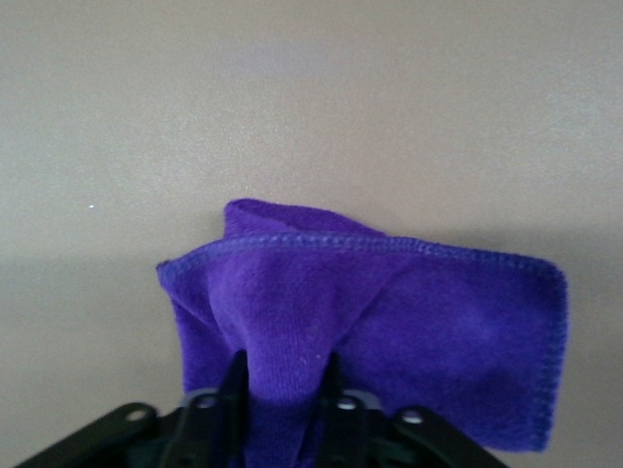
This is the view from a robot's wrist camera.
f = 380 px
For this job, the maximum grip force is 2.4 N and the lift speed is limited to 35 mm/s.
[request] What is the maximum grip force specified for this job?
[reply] The maximum grip force specified for this job is 2.4 N.
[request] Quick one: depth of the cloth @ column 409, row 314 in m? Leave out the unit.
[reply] 0.145
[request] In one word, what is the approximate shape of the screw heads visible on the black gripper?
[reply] Round
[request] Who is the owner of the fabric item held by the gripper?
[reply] The photo does not show who owns the fabric item.
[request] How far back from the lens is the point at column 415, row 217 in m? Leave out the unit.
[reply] 0.155
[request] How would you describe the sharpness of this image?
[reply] Slightly soft and grainy.
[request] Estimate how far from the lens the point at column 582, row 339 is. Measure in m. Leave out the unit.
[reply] 0.152
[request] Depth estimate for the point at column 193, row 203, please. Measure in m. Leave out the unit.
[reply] 0.164
